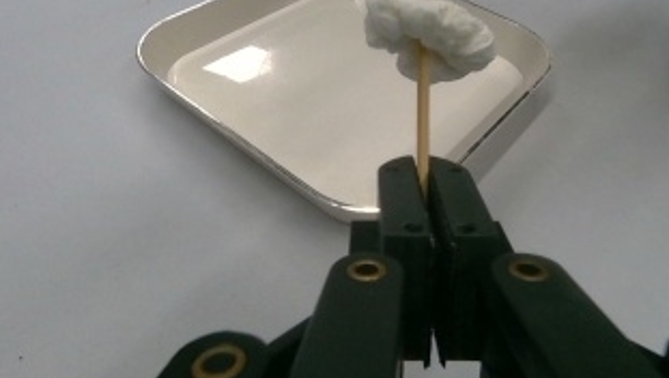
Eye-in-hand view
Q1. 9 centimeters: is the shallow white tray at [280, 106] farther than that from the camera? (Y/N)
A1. Y.

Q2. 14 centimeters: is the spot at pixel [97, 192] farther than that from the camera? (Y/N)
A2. Y.

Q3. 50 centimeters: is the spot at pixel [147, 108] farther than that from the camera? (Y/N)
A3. N.

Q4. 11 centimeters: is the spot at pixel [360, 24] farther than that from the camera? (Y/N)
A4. Y.

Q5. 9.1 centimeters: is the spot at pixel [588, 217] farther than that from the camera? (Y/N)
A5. Y.

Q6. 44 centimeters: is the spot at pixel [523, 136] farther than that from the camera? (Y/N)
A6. N.

